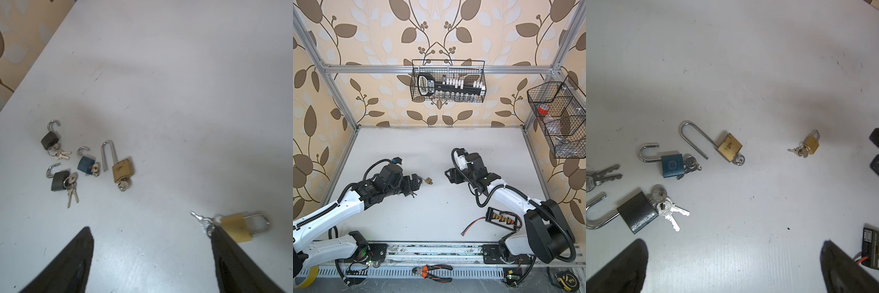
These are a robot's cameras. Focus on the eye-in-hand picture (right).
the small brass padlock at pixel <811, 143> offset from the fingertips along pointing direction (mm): 222
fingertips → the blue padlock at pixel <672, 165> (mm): 140
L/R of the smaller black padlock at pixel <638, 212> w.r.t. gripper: left
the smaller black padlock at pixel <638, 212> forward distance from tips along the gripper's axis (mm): 78
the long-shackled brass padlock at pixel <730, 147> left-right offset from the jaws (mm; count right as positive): -3
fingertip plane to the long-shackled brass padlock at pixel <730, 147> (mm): 157
